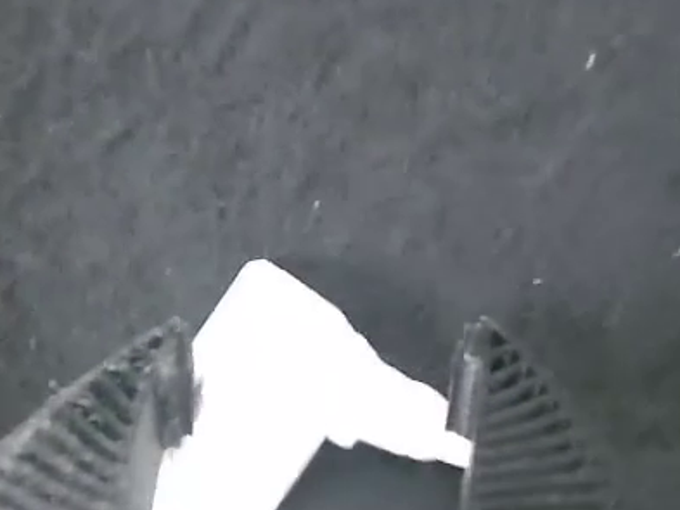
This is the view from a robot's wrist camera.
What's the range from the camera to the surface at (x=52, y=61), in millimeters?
136
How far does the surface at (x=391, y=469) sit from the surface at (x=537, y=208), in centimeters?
5.5
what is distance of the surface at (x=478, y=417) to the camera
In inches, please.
4.1
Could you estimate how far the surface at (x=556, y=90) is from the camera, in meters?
0.142
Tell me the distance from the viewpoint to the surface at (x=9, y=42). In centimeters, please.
13.5
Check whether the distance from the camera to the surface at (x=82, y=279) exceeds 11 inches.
nope
